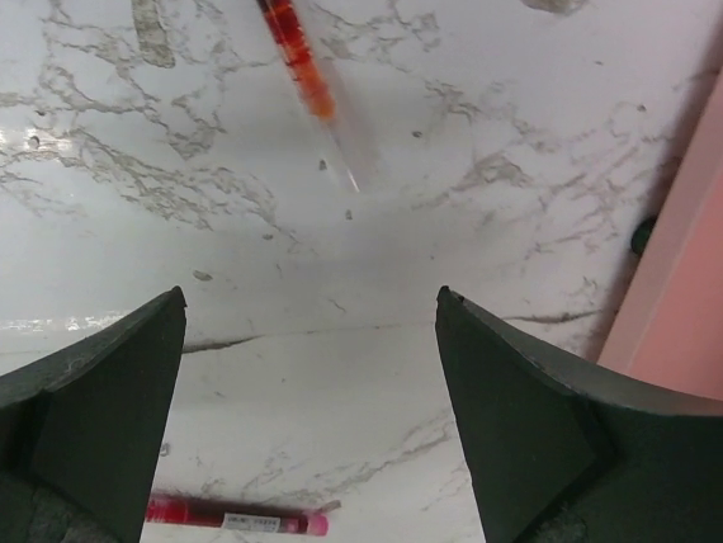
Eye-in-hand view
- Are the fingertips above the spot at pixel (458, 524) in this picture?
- Yes.
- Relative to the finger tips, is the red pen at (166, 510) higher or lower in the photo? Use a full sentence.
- In the photo, the red pen at (166, 510) appears lower than the finger tips.
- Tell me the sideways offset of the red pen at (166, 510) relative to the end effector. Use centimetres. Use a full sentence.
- Measured sideways from the fingers, the position of the red pen at (166, 510) is 6.4 centimetres left.
